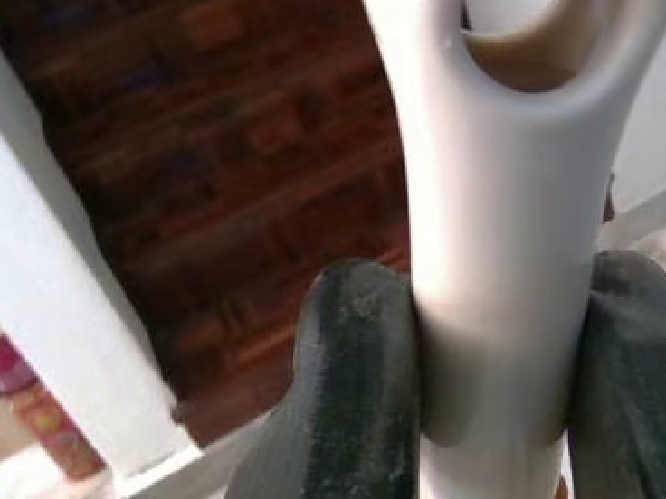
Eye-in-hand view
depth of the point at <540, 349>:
79 mm
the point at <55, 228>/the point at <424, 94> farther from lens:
the point at <55, 228>
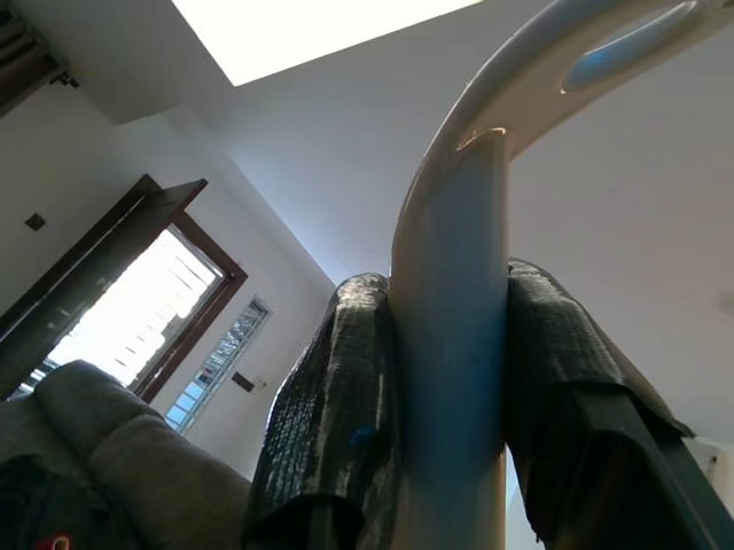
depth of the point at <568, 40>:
65 mm
